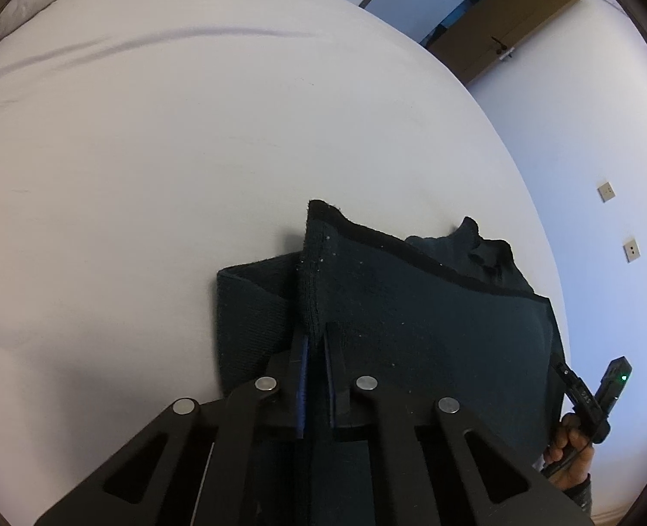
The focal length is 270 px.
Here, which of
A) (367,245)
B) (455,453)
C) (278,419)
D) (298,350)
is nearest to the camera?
(455,453)

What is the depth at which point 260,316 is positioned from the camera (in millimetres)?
122

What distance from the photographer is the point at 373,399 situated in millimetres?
73

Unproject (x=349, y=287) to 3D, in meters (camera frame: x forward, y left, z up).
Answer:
(0.143, -0.014, -0.013)

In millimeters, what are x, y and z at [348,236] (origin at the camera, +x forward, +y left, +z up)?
(157, -15, 16)

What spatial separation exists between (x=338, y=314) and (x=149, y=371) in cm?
9.7

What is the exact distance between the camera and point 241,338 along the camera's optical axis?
0.384 feet

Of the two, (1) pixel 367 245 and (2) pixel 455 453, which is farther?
(1) pixel 367 245

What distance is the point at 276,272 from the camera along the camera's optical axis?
0.137 metres

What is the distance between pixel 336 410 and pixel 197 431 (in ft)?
0.140

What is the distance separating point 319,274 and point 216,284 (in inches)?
2.09

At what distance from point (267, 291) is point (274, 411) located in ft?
0.220

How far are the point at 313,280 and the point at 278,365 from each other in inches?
1.90

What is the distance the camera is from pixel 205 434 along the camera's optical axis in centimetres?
6.2

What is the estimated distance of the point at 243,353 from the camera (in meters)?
0.114

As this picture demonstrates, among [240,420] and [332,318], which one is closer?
[240,420]

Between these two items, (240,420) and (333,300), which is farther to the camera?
(333,300)

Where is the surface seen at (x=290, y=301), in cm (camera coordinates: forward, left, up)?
(13.0, 1.6, -1.9)

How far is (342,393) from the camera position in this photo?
0.080 m

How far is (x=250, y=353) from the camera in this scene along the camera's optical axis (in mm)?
114

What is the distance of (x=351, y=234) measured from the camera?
15.9cm

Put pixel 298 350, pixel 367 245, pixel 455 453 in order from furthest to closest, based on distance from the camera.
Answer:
pixel 367 245, pixel 298 350, pixel 455 453

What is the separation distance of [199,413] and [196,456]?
0.014m
